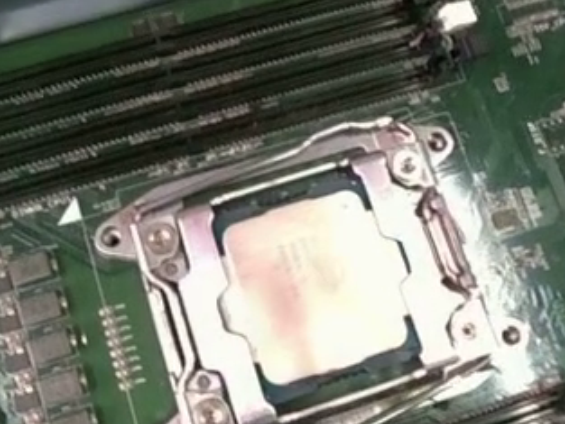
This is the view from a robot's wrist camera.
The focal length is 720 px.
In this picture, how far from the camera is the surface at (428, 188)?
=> about 197 mm
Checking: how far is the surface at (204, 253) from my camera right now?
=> about 185 mm
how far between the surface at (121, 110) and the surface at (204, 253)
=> about 47 mm
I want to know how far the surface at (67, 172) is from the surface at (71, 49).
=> about 37 mm
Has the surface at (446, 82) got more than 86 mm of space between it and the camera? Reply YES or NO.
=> YES
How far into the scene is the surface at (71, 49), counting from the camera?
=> about 199 mm
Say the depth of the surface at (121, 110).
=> about 196 mm
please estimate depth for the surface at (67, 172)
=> about 189 mm
